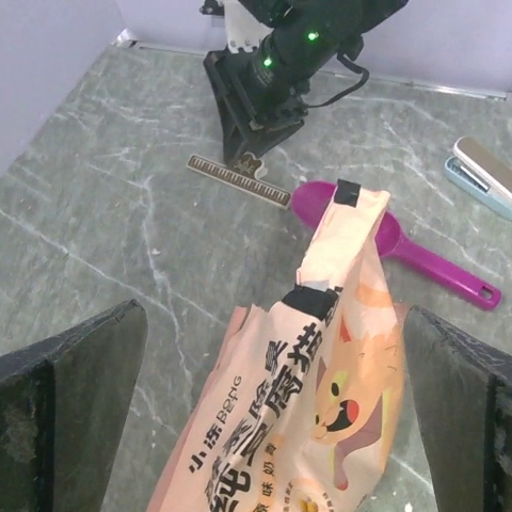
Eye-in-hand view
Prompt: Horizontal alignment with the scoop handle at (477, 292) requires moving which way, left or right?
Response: right

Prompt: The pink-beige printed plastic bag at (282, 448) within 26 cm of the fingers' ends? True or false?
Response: true

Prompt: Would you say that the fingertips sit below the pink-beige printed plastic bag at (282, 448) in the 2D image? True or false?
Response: false

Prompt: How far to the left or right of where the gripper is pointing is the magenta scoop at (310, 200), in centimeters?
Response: 2.3 cm right

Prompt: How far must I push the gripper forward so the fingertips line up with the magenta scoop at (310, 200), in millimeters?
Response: 273 mm

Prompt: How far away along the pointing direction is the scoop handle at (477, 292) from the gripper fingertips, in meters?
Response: 0.176 m

